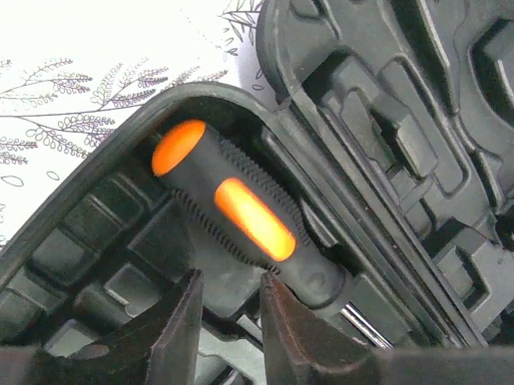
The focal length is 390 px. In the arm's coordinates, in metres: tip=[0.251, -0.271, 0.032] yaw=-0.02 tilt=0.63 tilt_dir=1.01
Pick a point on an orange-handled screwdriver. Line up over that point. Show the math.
Orange-handled screwdriver: pixel (235, 199)
Where the gripper would land: (225, 273)
Error right in the picture ≈ -0.001 m
Error up in the picture ≈ 0.033 m
Picture right, in the arm's axes = (cos(yaw), sin(yaw)) = (cos(-0.02), sin(-0.02)) = (1.000, -0.020)
Picture up, in the arm's axes = (-sin(yaw), cos(yaw)) = (0.020, 1.000)
Move = error right · picture right + error up · picture up = -0.001 · (1.000, -0.020) + 0.033 · (0.020, 1.000) = (0.000, 0.033) m
Goal = tip + move = (0.251, -0.271) + (0.000, 0.033) = (0.251, -0.238) m
Length of the move = √(0.000² + 0.033²) = 0.033 m
Already lined up (within 0.02 m)? 0.033 ≥ 0.02, so no
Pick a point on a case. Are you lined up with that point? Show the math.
Case: pixel (408, 137)
Where the gripper would land: (225, 273)
Error right in the picture ≈ 0.077 m
Error up in the picture ≈ 0.051 m
Picture right, in the arm's axes = (cos(yaw), sin(yaw)) = (cos(-0.02), sin(-0.02)) = (1.000, -0.020)
Picture up, in the arm's axes = (-sin(yaw), cos(yaw)) = (0.020, 1.000)
Move = error right · picture right + error up · picture up = 0.077 · (1.000, -0.020) + 0.051 · (0.020, 1.000) = (0.078, 0.049) m
Goal = tip + move = (0.251, -0.271) + (0.078, 0.049) = (0.329, -0.222) m
Length of the move = √(0.078² + 0.049²) = 0.092 m
Lined up (within 0.02 m)? 0.092 ≥ 0.02, so no
